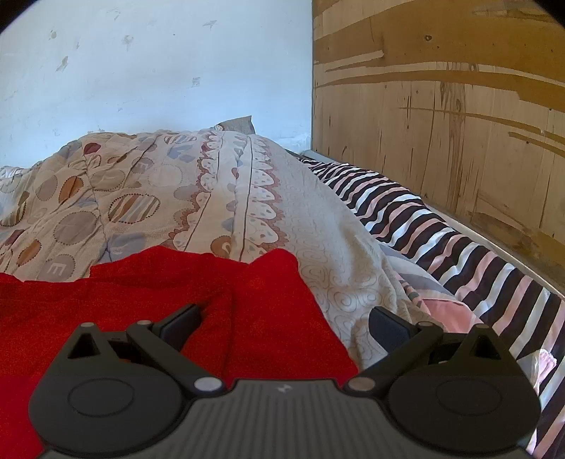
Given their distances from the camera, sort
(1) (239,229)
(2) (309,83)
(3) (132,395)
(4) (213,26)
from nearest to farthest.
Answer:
(3) (132,395) → (1) (239,229) → (4) (213,26) → (2) (309,83)

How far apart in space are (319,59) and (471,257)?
4.161 feet

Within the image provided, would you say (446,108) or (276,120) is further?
(276,120)

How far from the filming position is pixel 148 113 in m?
1.074

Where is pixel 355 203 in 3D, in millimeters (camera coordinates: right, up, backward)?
(128, 75, -463)

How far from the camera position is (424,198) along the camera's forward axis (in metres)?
0.655

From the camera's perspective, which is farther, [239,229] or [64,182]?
[64,182]

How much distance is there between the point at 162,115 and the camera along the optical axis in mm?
1106

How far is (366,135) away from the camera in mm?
883

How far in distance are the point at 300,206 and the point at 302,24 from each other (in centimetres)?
134.1

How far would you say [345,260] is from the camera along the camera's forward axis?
250mm

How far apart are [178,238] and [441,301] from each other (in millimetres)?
278

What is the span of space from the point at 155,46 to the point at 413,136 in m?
1.261

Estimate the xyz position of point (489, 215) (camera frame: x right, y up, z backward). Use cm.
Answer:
(45.6, 6.5, -45.2)

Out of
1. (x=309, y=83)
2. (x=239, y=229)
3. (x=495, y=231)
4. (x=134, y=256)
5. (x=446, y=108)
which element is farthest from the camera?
(x=309, y=83)

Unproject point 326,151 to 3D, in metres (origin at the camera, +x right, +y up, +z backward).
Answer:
(0.201, 0.459, -1.227)

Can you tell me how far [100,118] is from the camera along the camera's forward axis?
3.263 feet

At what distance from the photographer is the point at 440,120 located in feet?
1.747

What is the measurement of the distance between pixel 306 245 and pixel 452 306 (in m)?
0.155

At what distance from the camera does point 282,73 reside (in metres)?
1.163

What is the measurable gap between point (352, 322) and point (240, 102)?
4.315 ft

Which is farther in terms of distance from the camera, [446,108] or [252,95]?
[252,95]

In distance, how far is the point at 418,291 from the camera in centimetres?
23.2
